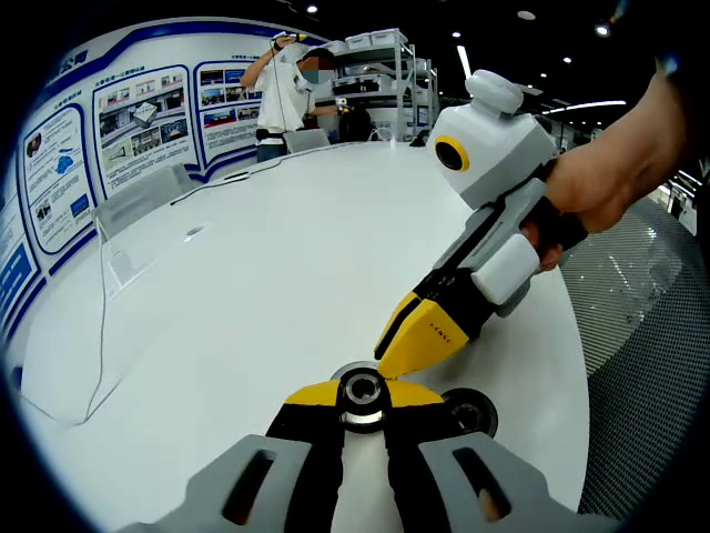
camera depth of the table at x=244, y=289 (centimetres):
22.6
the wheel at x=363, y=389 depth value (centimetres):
12.7
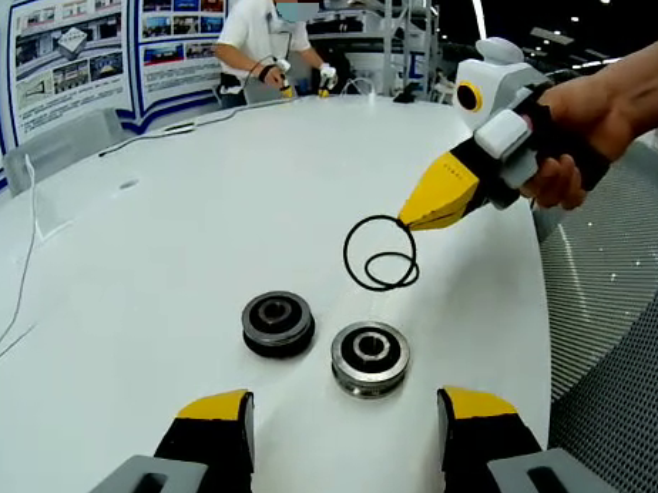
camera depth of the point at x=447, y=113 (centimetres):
113.0
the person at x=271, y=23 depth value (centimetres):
127.3
